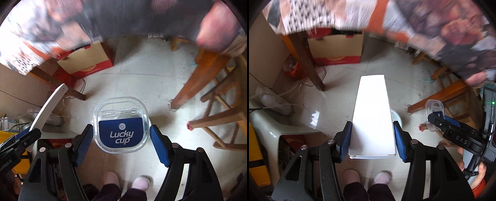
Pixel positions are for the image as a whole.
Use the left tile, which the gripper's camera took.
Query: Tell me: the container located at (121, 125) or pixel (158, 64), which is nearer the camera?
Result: The container located at (121, 125).
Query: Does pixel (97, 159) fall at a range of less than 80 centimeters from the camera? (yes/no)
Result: Yes.
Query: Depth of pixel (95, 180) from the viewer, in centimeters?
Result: 52.3 centimeters.
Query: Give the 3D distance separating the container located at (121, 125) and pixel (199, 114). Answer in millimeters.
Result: 630 millimeters.
